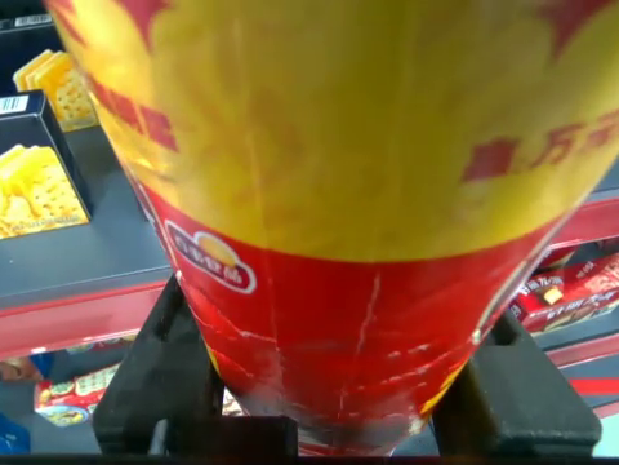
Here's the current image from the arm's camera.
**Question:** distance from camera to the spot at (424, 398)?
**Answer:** 77 mm, roughly.

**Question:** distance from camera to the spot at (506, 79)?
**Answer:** 34 mm, roughly.

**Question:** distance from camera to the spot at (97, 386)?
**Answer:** 573 mm, roughly.

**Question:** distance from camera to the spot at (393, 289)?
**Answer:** 49 mm, roughly.

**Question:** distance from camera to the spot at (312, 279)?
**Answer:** 49 mm, roughly.

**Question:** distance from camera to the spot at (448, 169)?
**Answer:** 38 mm, roughly.

